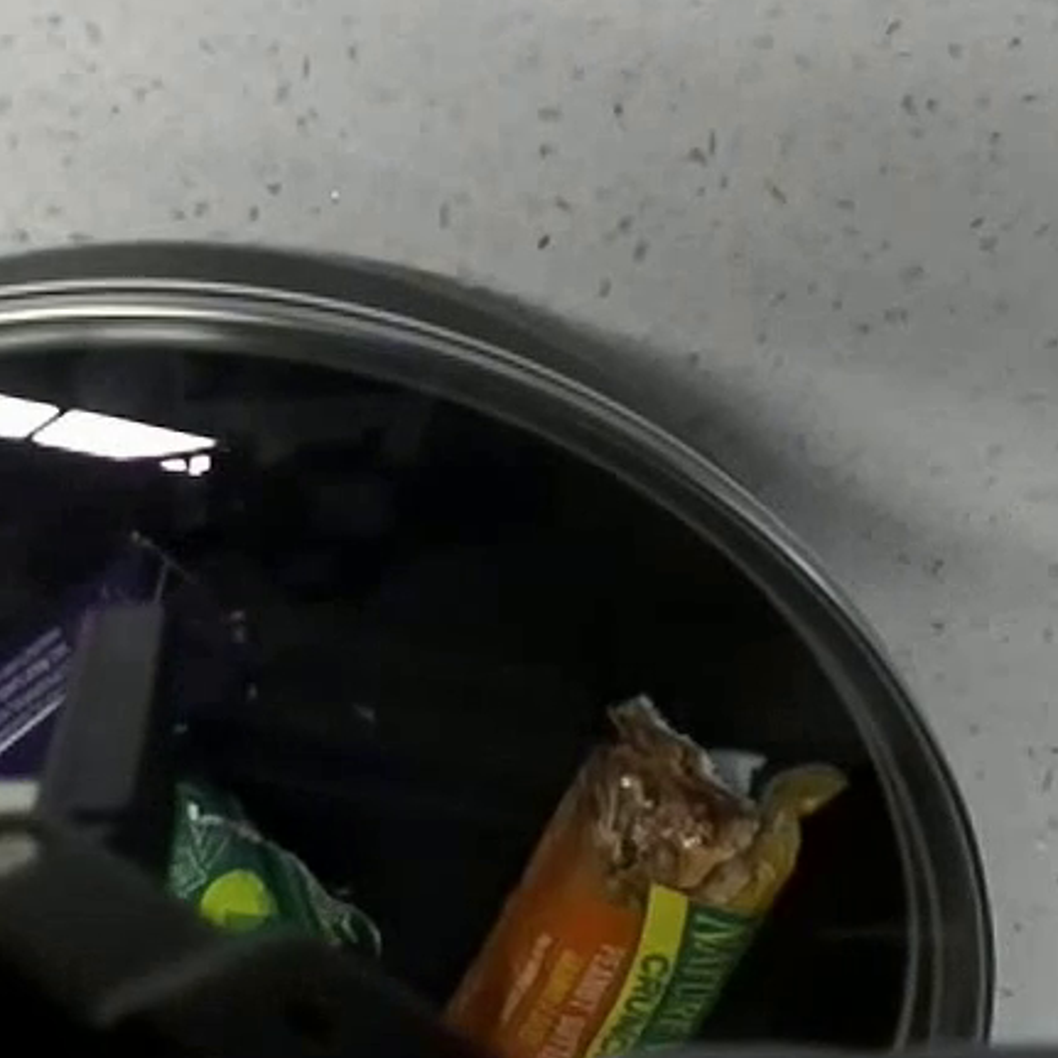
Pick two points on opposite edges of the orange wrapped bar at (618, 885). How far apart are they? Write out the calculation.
True span ~ 4.1 cm
Opposite edges: (541, 842), (740, 954)
Apparent span = sqrt((740 - 541)**2 + (954 - 842)**2) = 228 px
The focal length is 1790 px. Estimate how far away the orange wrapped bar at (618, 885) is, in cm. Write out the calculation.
Distance = focal length * true span / apparent span = 1790 * 4.1 / 228 = 32.2 cm
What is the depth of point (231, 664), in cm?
33.4
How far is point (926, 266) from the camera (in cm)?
31.1
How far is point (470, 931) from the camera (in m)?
0.352
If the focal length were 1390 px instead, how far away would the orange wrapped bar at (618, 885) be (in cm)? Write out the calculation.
Distance = focal length * true span / apparent span = 1390 * 4.1 / 228 = 25.0 cm
